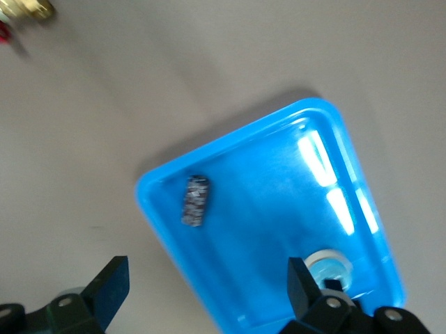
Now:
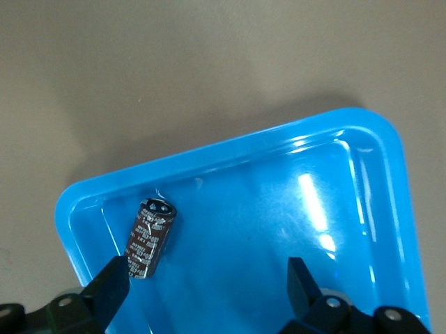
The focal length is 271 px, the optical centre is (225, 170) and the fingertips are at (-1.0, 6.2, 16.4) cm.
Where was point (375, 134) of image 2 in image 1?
[323, 113]
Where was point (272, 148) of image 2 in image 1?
[262, 131]
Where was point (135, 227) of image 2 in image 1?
[186, 194]
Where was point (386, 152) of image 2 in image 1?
[332, 123]
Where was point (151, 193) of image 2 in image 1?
[192, 172]
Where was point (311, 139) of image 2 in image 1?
[286, 121]
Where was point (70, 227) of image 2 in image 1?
[147, 201]
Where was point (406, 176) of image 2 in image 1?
[347, 136]
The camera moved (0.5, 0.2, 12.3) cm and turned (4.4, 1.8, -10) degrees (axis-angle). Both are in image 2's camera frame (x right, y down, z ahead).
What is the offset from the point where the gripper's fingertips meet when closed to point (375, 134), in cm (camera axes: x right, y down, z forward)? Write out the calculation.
Same point in image 1: (323, 113)
Lens distortion: small
Corrected for the turn = (323, 113) rotated by (-4.4, -1.8, 10) degrees = (319, 151)
Shift in x = 319 - 375 = -56 px
Pixels from centre = 319 - 225 = 94 px
Depth = (focal length * move right - pixels from centre * move ahead) / shift = (271 * 0.5 - 94 * 12.3) / (-56) = (135.5 - 1156.2) / (-56) = -1020.7 / (-56) = 18.2 cm
Right of the camera = (x - centre x) * depth / focal length = (375 - 225) * 18.2 / 271 = 10.1 cm
Down from the camera = (y - centre y) * depth / focal length = (134 - 170) * 18.2 / 271 = -2.4 cm
From the fingertips = (right, down, depth) - fingertips = (10.1, -2.4, 18.2) - (-1.0, 6.2, 16.4) = (11.1, -8.6, 1.8) cm
Would the fingertips close on that exact spot? no
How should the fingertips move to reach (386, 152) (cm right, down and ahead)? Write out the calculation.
Same point in image 1: (332, 123)
Lens distortion: small
Corrected for the turn = (332, 123) rotated by (-4.4, -1.8, 10) degrees = (326, 163)
Shift in x = 326 - 386 = -60 px
Pixels from centre = 326 - 225 = 101 px
Depth = (focal length * move right - pixels from centre * move ahead) / shift = (271 * 0.5 - 101 * 12.3) / (-60) = (135.5 - 1242.3) / (-60) = -1106.8 / (-60) = 18.4 cm
Right of the camera = (x - centre x) * depth / focal length = (386 - 225) * 18.4 / 271 = 10.9 cm
Down from the camera = (y - centre y) * depth / focal length = (152 - 170) * 18.4 / 271 = -1.2 cm
From the fingertips = (right, down, depth) - fingertips = (10.9, -1.2, 18.4) - (-1.0, 6.2, 16.4) = (11.9, -7.4, 2.0) cm
Would the fingertips close on that exact spot? no
